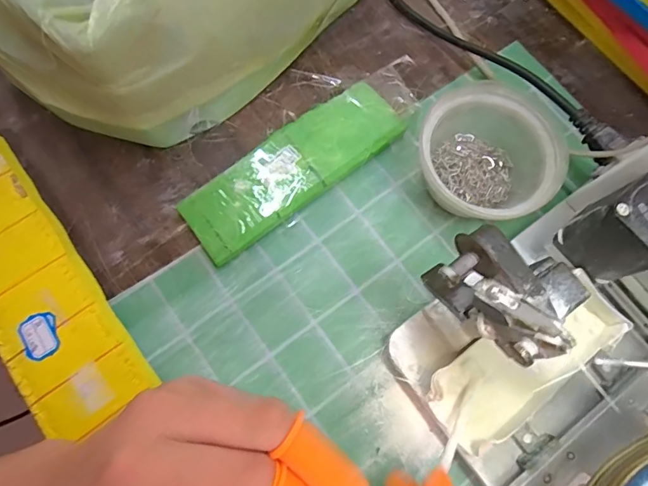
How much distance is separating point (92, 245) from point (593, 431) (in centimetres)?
35.4

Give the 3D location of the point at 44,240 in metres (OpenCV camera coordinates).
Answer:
(-0.189, -0.001, 0.294)

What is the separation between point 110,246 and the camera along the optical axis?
12.50 inches

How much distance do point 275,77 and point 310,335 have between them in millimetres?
209

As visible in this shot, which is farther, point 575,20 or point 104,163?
point 575,20

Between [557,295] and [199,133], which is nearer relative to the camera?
[557,295]

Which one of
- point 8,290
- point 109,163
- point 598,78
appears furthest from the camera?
point 598,78

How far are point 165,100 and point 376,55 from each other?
7.17 inches

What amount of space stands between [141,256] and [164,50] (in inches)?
5.62

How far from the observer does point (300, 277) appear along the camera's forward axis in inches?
12.45

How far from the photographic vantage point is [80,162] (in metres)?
0.337

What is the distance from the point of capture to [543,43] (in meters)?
0.384

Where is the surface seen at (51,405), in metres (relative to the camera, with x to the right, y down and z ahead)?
(-0.168, 0.100, 0.268)

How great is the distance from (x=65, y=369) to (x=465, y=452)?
0.839ft

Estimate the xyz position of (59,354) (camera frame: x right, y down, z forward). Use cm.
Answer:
(-16.7, 7.1, 27.5)

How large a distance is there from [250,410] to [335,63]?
0.297 m

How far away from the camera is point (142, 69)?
271mm

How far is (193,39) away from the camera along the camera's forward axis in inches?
11.07

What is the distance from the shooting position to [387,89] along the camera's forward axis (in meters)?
0.357

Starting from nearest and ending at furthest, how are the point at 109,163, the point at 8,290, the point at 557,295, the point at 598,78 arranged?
the point at 557,295, the point at 8,290, the point at 109,163, the point at 598,78

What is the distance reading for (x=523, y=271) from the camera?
0.620 feet

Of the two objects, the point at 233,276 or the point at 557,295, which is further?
the point at 233,276

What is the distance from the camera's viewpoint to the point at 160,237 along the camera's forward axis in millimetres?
323
